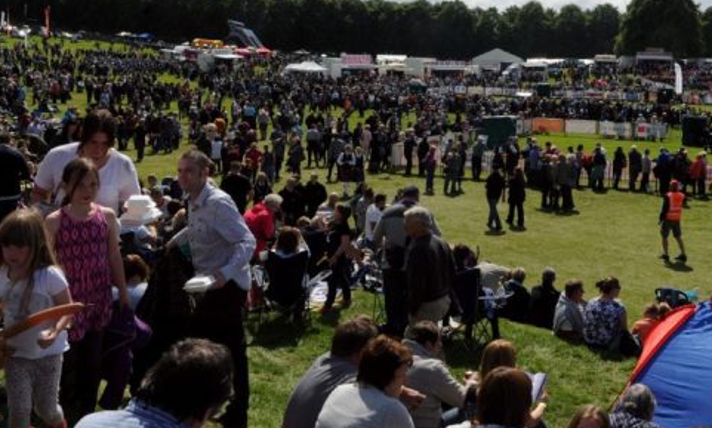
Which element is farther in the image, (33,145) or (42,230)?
(33,145)

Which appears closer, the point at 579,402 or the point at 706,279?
the point at 579,402

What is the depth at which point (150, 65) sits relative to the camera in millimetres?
56331

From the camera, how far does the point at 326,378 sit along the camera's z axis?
202 inches

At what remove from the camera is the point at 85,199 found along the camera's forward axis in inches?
219

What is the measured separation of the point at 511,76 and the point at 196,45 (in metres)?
26.5

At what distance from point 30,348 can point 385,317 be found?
6.15 meters

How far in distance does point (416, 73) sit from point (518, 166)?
50.4 m

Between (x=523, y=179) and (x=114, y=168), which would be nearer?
(x=114, y=168)

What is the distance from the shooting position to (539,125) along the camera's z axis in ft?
128

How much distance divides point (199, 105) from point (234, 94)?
4.51 metres

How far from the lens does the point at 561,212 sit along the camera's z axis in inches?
874

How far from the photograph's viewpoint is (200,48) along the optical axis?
71538 mm

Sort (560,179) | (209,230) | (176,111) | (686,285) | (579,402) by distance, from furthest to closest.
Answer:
(176,111) > (560,179) > (686,285) > (579,402) > (209,230)

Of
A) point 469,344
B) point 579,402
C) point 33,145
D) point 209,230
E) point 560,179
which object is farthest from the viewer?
point 560,179

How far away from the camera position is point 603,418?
482cm

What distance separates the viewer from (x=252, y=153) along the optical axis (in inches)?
914

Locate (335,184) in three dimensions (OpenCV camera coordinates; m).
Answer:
(-0.53, -0.81, 24.44)

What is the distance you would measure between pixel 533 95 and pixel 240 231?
149 ft

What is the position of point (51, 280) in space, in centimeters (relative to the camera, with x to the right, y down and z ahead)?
(-159, 34, 504)

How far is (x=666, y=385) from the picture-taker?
829 centimetres

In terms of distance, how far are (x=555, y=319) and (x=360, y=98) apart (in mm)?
32586

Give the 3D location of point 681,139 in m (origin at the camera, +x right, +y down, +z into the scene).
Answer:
(12.78, -2.86, 33.87)
